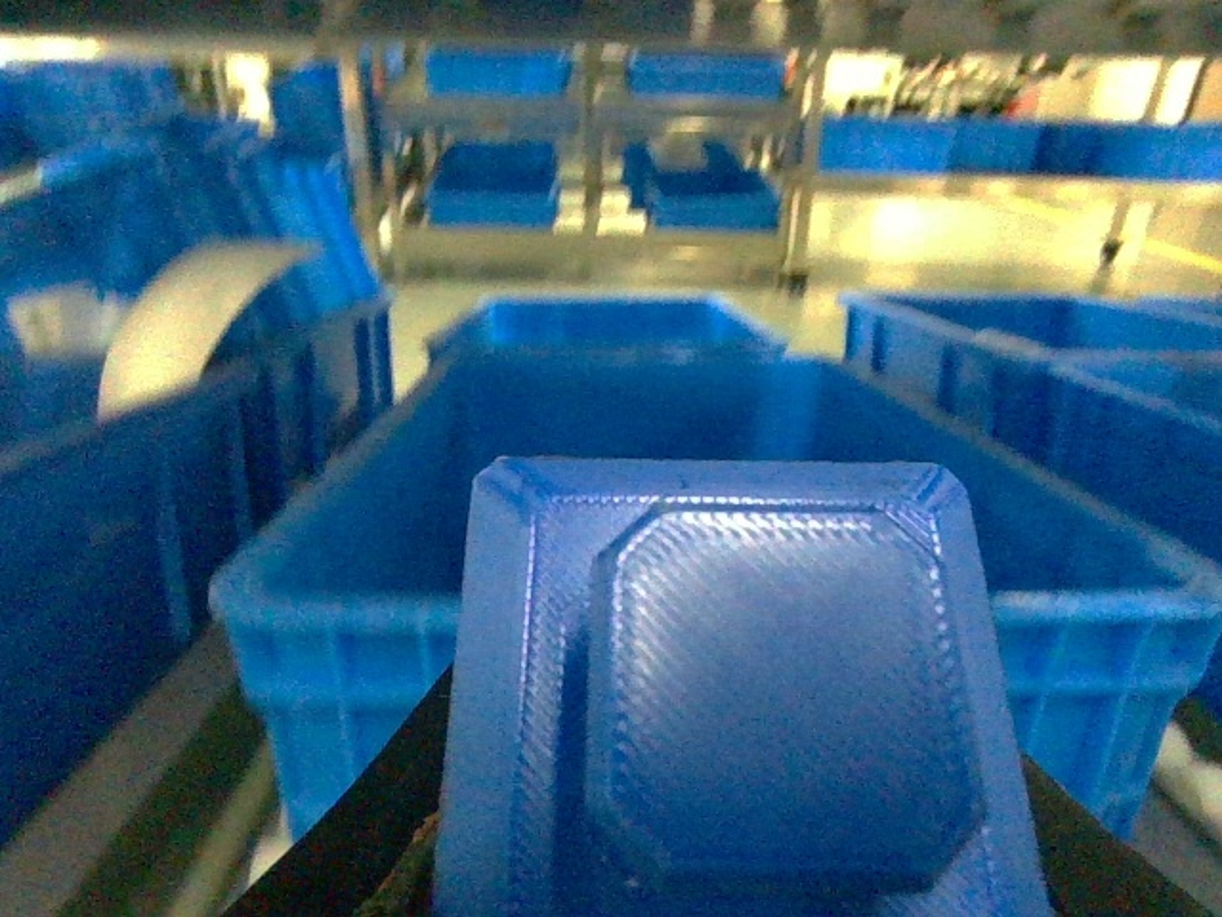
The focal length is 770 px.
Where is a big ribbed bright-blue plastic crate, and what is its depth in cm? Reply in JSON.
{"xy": [690, 669], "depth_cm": 6.0}
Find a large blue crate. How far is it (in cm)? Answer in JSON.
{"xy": [337, 606], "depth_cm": 21.9}
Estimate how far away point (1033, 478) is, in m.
0.342
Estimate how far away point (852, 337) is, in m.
1.022
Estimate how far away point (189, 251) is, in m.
0.589
